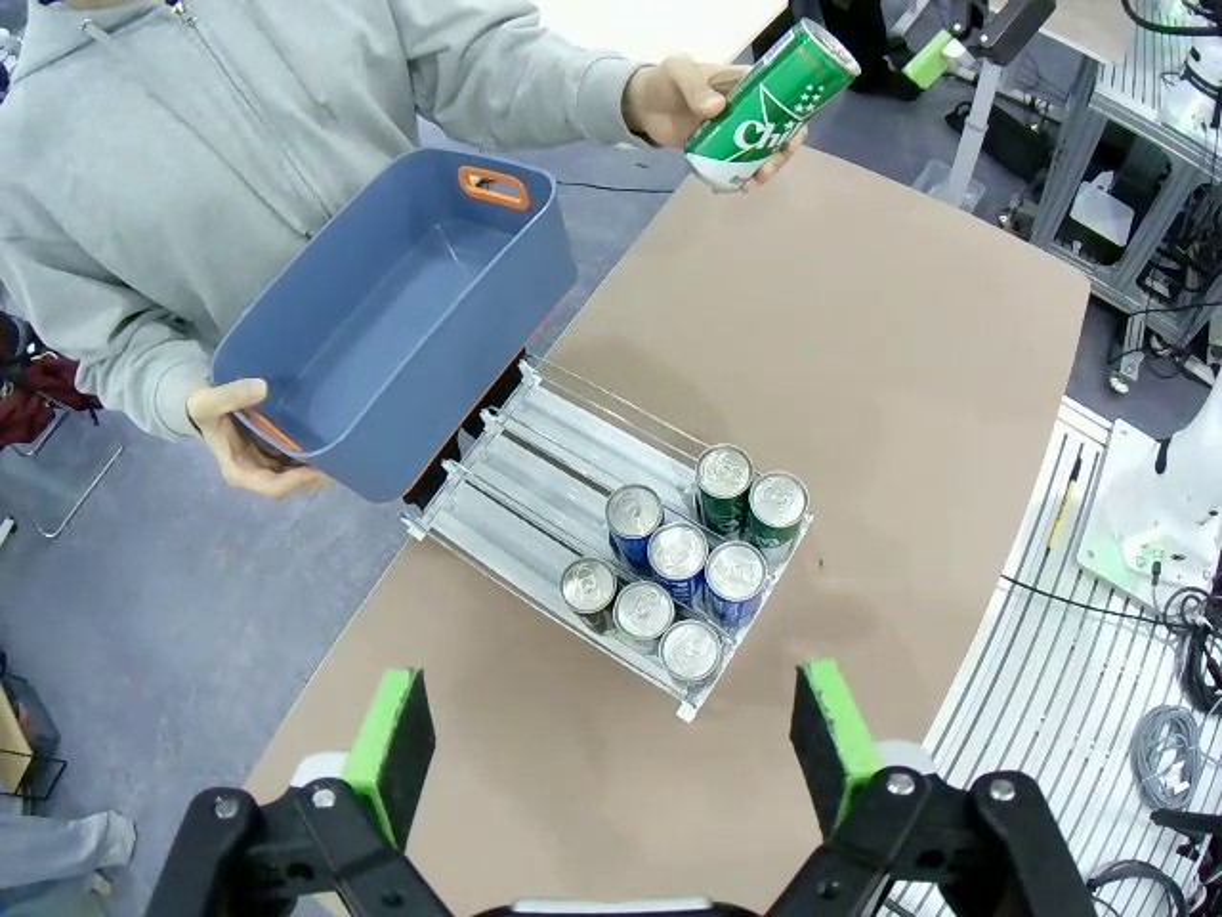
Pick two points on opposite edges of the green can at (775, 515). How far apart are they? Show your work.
Physical size ≈ 4.7 cm
Edges: (749, 505), (798, 525)
Size in pixels = √((798 − 749)² + (525 − 505)²) = 53 px
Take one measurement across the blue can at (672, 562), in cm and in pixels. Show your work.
Physical size ≈ 4.5 cm
Edges: (650, 559), (703, 567)
Size in pixels = √((703 − 650)² + (567 − 559)²) = 54 px
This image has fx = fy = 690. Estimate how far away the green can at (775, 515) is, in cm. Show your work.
Distance from the camera = focal length × physical size / size in pixels = 690 × 4.7 / 53 = 61.2 cm
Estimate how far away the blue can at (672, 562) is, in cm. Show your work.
Distance from the camera = focal length × physical size / size in pixels = 690 × 4.5 / 54 = 57.5 cm
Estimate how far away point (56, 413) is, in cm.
214.3
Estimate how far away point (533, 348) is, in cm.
196.8
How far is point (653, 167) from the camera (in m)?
2.209
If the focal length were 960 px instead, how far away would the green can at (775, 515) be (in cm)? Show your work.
Distance from the camera = focal length × physical size / size in pixels = 960 × 4.7 / 53 = 85.1 cm
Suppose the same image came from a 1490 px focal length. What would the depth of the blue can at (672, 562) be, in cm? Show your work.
Distance from the camera = focal length × physical size / size in pixels = 1490 × 4.5 / 54 = 124.2 cm
